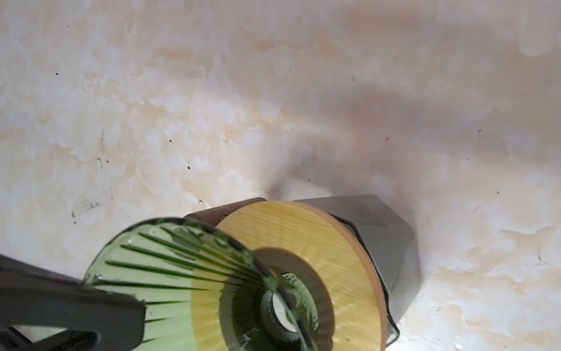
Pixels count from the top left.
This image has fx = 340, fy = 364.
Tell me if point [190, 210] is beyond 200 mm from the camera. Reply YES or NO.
YES
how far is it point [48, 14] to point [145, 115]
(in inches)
approximately 7.7 in
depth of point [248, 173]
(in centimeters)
approximately 29.2 cm
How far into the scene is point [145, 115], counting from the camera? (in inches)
approximately 14.0 in
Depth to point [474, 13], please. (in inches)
approximately 8.3 in
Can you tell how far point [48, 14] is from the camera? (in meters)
approximately 0.440 m
